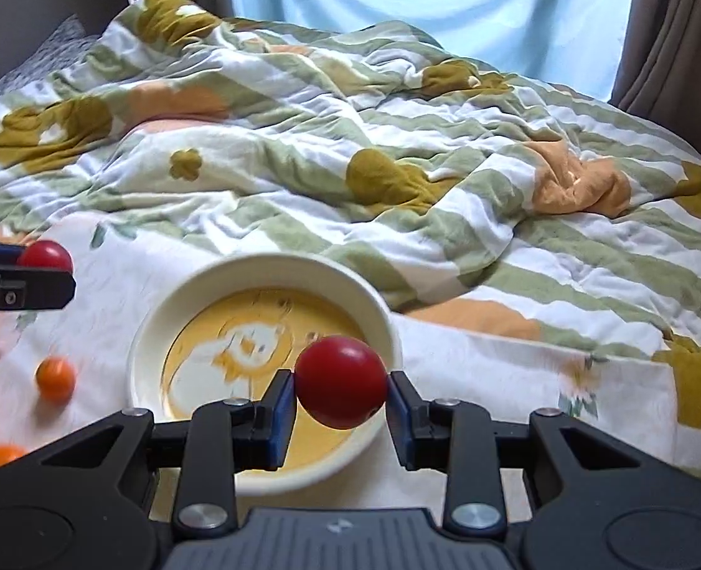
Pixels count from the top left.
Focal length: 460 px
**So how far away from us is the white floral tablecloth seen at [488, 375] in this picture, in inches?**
13.6 inches

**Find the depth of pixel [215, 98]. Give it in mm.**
881 millimeters

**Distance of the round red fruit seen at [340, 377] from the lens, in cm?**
13.0 centimeters

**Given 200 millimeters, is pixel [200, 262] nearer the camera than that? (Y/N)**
N

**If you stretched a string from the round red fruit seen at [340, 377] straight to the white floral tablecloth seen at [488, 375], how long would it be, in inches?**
9.7 inches

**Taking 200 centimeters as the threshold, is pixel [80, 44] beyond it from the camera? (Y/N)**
N

